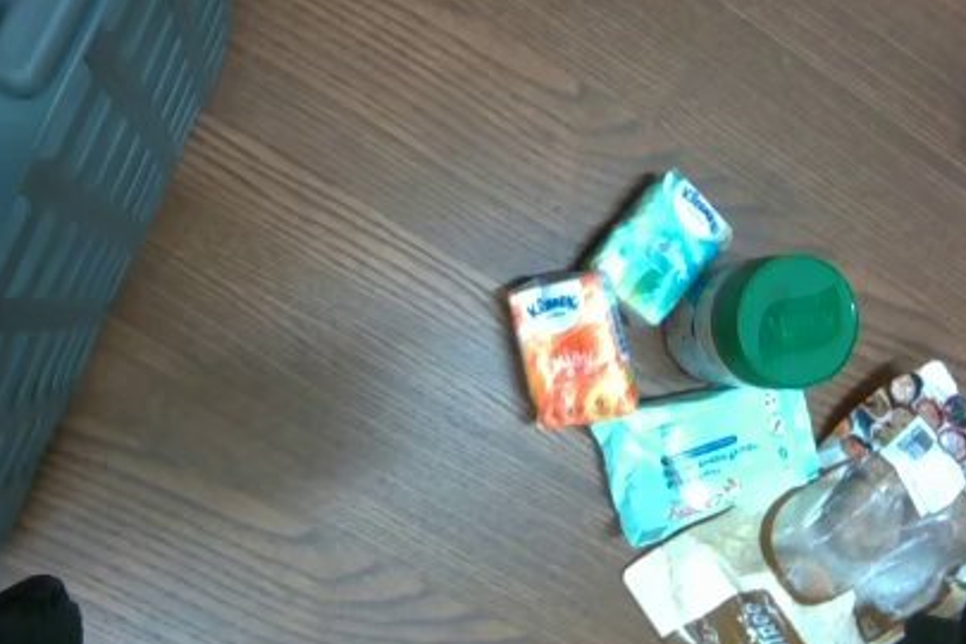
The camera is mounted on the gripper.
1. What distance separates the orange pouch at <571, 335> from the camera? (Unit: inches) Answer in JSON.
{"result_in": 16.0}
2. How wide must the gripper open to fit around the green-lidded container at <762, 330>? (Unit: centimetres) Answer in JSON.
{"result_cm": 5.8}
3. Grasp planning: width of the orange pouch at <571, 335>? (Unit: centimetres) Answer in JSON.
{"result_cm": 5.5}
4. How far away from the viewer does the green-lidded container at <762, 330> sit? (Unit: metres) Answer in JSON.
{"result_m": 0.361}
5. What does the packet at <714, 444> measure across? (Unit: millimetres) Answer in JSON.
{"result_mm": 69}
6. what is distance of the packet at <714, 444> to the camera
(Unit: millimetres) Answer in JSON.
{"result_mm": 439}
